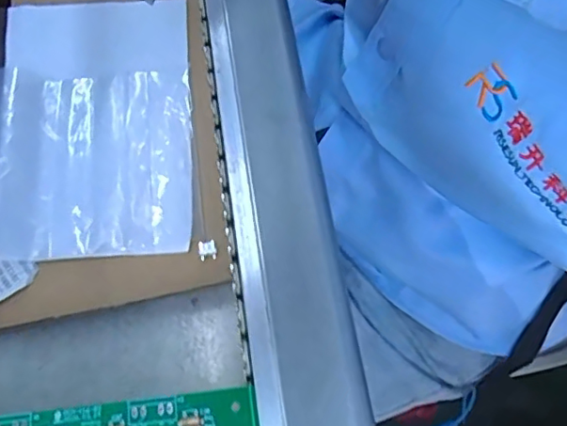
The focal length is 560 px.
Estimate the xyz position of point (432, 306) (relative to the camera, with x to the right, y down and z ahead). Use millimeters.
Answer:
(113, 71, 440)

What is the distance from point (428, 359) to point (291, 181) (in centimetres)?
22.9

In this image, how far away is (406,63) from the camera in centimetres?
28.7

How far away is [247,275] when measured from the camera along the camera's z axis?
0.268m

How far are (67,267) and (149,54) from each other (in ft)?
0.603

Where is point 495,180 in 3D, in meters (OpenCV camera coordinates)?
(0.095, -0.015, 0.259)

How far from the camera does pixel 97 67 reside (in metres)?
0.433

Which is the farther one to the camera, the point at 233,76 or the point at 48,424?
the point at 233,76

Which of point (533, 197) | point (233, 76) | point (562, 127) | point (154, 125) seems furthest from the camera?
point (154, 125)

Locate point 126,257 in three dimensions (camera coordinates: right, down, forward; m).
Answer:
(-0.107, 0.030, 0.372)

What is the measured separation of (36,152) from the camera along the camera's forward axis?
39.7 cm

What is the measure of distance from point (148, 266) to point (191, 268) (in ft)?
0.097

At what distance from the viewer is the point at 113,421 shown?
0.798 feet

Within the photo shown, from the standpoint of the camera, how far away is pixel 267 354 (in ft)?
0.823

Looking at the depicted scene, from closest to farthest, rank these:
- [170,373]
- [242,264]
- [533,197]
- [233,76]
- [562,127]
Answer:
[562,127], [533,197], [242,264], [233,76], [170,373]

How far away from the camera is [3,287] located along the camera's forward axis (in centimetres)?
35.6

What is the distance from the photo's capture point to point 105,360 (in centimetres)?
35.4

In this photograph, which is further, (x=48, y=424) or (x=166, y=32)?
(x=166, y=32)

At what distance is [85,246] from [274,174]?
0.536 feet

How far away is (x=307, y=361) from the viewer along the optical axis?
24.7 centimetres

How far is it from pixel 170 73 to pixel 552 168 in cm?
29.9
